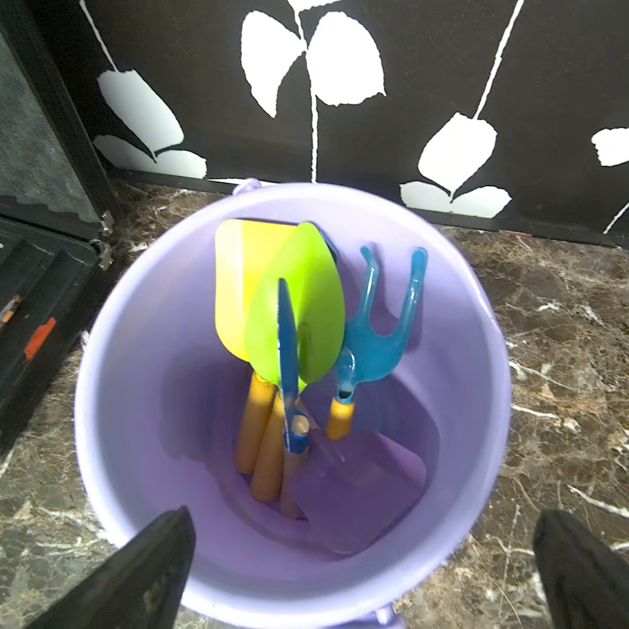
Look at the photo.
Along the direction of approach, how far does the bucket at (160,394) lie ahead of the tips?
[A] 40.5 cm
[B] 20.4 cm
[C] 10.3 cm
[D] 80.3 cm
C
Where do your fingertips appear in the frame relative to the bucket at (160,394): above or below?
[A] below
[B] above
A
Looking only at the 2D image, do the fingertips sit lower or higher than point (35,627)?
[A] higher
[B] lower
A
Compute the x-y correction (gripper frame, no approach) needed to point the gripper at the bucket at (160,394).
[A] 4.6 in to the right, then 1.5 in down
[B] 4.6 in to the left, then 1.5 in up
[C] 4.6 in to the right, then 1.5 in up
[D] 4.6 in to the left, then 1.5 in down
D
